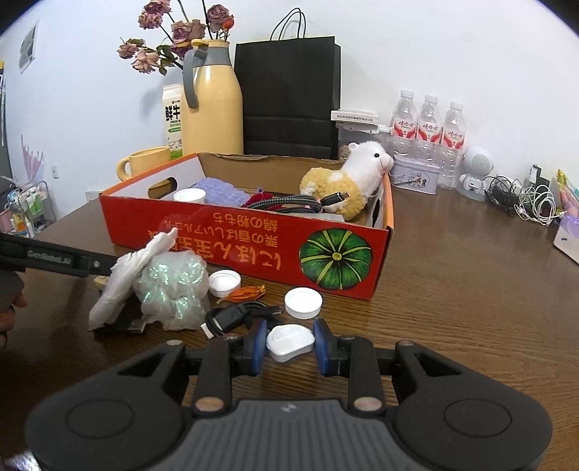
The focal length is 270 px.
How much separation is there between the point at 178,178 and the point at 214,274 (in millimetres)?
245

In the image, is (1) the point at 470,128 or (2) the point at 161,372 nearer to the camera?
(2) the point at 161,372

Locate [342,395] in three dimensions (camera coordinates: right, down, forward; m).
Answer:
(0.034, 0.085, 0.154)

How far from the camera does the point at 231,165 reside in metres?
0.440

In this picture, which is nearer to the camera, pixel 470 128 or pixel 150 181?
pixel 150 181

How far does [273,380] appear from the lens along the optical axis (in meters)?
0.164

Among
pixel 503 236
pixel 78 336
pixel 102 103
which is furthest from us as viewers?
pixel 102 103

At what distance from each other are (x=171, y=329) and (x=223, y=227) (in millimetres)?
97

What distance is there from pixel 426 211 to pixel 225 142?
0.416 m

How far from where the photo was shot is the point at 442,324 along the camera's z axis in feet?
0.674

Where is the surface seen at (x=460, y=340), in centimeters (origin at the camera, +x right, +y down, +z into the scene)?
(14.5, 6.7, 18.9)

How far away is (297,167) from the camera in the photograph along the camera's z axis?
411 millimetres

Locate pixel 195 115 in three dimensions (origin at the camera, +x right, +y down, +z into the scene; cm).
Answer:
(-18.9, -29.3, 46.0)

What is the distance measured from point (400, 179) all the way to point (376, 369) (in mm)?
542

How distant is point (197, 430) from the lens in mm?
45

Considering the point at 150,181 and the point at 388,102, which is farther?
the point at 388,102

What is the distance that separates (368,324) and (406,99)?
57.9 cm

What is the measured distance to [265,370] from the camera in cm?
17.0

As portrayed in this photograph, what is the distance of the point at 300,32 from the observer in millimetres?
512

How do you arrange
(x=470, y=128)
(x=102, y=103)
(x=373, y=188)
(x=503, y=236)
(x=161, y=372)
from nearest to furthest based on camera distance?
(x=161, y=372) < (x=373, y=188) < (x=503, y=236) < (x=470, y=128) < (x=102, y=103)

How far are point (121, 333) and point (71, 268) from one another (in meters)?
0.067

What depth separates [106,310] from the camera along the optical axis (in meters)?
0.161

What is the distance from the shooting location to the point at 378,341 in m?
0.192
